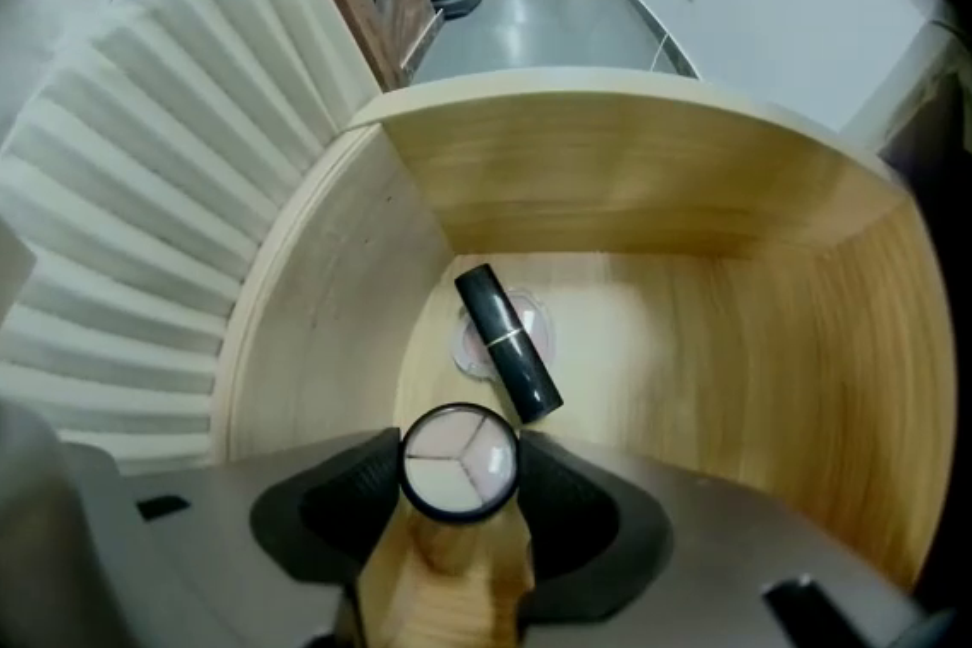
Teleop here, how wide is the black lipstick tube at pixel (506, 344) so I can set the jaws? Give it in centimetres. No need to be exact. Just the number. 2
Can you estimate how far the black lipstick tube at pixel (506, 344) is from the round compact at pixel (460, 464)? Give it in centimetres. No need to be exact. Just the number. 6
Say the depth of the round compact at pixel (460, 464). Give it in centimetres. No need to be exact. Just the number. 9
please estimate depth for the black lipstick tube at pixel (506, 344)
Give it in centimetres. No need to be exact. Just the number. 12
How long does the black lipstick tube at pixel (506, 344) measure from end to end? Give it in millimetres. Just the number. 80
